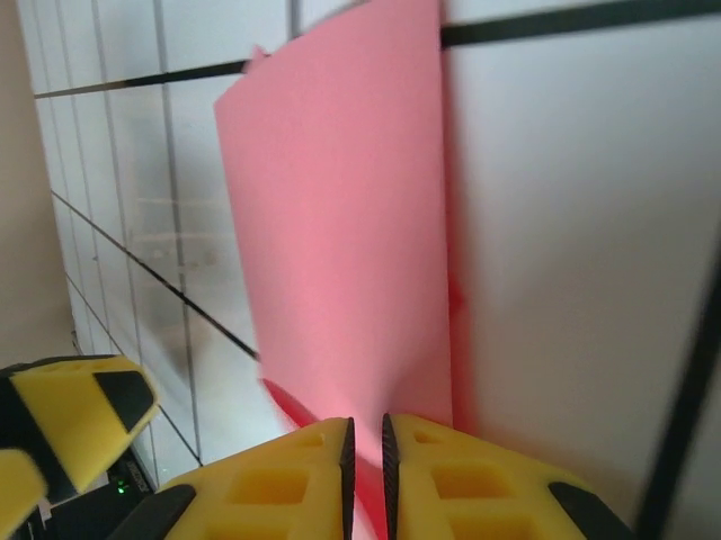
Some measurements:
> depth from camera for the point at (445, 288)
Measured from the camera, the point at (445, 288) is 0.086 m away.
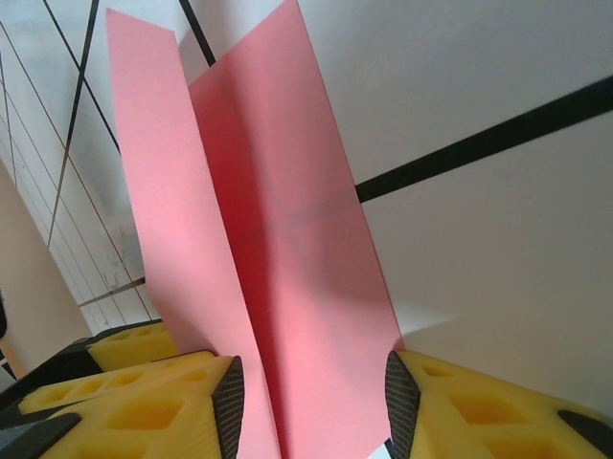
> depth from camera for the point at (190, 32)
Measured from the camera, the point at (190, 32) is 0.101 m away.
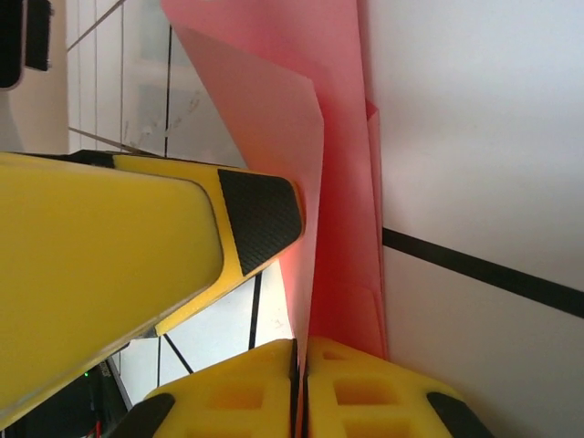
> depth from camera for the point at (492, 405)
Measured from the camera, the point at (492, 405) is 0.065 m away.
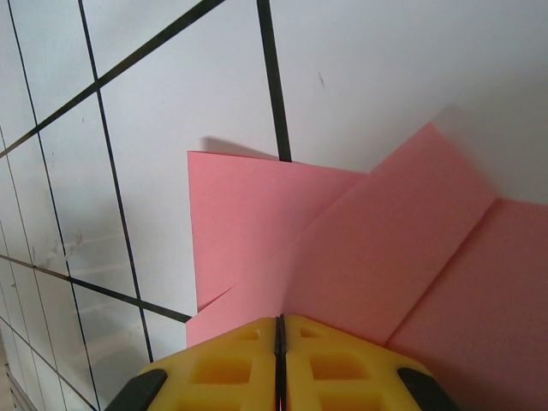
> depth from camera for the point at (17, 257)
Measured from the camera, the point at (17, 257) is 0.329 m away.
